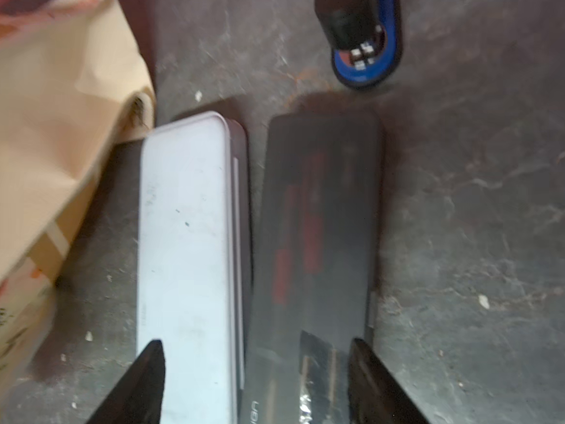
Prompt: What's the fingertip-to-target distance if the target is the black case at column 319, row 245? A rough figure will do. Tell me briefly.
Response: Measured from the fingertips, the black case at column 319, row 245 is 4 inches away.

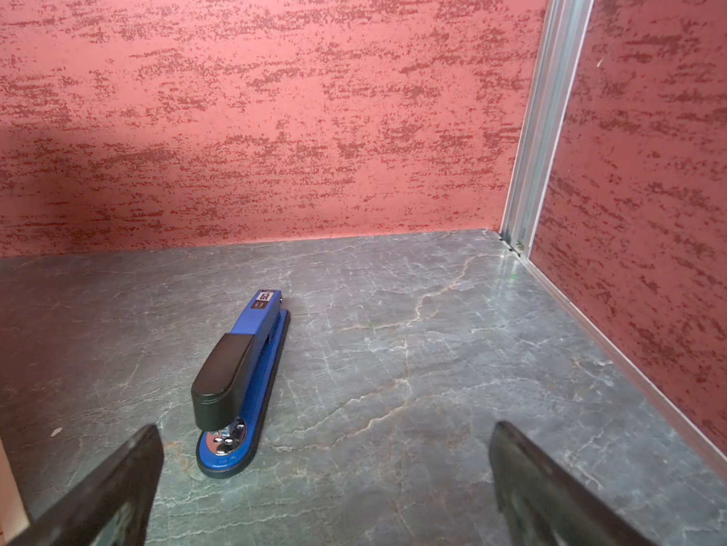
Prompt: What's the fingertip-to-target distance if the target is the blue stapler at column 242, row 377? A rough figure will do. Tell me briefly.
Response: Measured from the fingertips, the blue stapler at column 242, row 377 is 6 inches away.

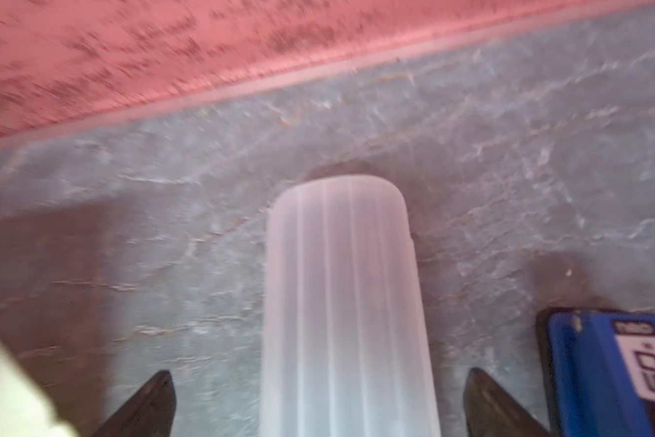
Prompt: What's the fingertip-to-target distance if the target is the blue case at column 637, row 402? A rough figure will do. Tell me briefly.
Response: Measured from the fingertips, the blue case at column 637, row 402 is 4 inches away.

